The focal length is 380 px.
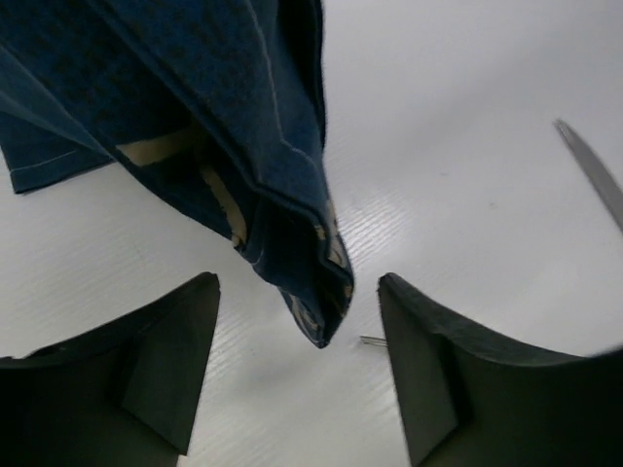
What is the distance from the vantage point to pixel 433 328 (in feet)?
0.297

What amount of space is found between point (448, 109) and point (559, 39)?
0.142 m

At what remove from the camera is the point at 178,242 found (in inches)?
10.58

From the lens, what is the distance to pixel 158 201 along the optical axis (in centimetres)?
27.2

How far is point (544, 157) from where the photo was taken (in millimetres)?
315

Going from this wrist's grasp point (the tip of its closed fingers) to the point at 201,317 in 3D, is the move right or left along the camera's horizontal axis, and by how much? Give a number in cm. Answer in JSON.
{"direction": "left", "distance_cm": 3.2}

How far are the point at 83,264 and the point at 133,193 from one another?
5.9 centimetres

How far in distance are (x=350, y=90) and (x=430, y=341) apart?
0.270m

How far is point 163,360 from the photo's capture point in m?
0.096

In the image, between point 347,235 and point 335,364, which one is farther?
point 347,235

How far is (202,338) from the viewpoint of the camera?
0.425ft

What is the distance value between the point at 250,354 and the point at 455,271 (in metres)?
0.159

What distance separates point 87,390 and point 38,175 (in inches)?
10.57

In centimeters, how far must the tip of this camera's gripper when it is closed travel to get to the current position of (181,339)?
5.3

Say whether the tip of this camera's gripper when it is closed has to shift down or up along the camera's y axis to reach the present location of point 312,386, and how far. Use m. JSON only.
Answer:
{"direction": "down", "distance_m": 0.083}

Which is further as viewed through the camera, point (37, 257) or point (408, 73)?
point (408, 73)

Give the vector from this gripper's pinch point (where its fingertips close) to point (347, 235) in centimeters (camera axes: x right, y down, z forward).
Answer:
(3.0, -1.9, 13.3)

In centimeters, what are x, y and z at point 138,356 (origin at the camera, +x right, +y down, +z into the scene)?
(-3.9, 2.6, 8.3)

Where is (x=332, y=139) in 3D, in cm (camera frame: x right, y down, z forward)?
(1.4, -7.9, 30.1)

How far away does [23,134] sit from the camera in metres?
0.272

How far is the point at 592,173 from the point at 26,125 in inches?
17.46

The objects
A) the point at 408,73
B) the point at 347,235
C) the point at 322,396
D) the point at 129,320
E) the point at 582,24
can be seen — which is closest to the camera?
the point at 129,320

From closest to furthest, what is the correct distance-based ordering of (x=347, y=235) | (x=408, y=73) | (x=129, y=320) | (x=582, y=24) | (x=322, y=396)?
1. (x=129, y=320)
2. (x=322, y=396)
3. (x=347, y=235)
4. (x=408, y=73)
5. (x=582, y=24)

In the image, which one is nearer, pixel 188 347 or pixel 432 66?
pixel 188 347

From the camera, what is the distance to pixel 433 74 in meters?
0.327

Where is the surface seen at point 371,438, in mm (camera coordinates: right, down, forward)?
(38, 132, 250)

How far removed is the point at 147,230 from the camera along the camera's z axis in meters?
0.266
